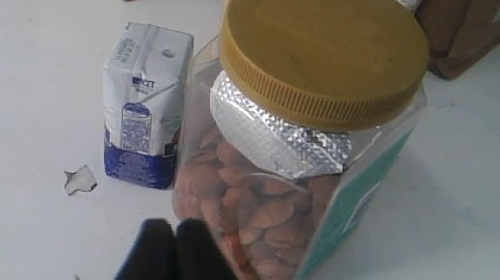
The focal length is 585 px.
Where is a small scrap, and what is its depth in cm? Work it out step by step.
Pixel: (79, 181)
Edges: (64, 185), (93, 176)
Size in the image = sqrt((93 - 64)^2 + (185 - 176)^2) = 30 px
Real size: about 1.9 cm
Distance = focal length * real size / size in the image = 585 * 1.9 / 30 = 37.0 cm
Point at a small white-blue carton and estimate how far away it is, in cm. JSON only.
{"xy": [146, 101], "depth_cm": 32.7}
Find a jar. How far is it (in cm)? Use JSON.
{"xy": [312, 121], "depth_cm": 24.4}
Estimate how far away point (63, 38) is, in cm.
48.0
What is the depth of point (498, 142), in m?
0.44
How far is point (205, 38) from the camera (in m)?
0.49
